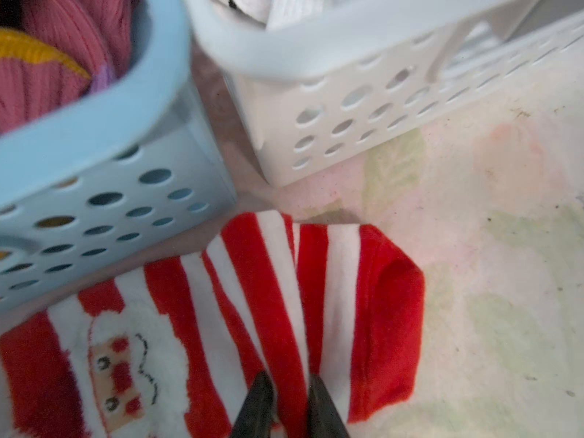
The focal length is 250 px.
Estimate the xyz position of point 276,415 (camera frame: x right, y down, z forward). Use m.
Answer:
(-0.005, 0.063, 0.080)

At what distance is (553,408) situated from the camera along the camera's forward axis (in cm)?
10.2

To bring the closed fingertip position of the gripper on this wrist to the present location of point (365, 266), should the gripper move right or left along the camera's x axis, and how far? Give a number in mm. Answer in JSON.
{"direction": "right", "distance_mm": 33}

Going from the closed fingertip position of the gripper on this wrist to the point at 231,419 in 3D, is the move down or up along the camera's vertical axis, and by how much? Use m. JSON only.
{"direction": "down", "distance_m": 0.019}

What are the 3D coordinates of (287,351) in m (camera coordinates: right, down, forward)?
(-0.002, 0.045, 0.086)

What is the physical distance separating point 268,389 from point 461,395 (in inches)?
3.39

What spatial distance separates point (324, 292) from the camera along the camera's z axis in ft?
0.336

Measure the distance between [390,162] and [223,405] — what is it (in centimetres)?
12.7

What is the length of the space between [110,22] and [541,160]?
0.666ft

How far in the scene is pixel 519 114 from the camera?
13.1 cm

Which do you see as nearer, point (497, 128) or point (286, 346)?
point (286, 346)

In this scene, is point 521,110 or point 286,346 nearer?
point 286,346

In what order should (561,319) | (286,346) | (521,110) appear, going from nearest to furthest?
(286,346) → (561,319) → (521,110)

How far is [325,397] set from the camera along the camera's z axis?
7.4 centimetres

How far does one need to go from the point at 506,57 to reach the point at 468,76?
0.046 feet

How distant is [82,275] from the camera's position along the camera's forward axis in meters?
0.108

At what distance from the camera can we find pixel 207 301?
0.104 meters

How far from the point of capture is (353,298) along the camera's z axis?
101mm

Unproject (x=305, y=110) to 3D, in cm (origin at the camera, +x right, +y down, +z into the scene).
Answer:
(0.4, -3.0, 7.4)

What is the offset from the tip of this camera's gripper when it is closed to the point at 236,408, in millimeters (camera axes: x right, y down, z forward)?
(-20, 15, 1)

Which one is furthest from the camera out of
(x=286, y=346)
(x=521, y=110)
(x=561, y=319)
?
(x=521, y=110)

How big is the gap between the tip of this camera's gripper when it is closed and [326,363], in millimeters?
17

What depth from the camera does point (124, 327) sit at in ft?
0.334

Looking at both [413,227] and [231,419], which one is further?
[413,227]

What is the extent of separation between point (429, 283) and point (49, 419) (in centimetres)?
17.1

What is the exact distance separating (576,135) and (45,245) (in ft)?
0.758

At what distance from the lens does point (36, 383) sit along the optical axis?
0.097m
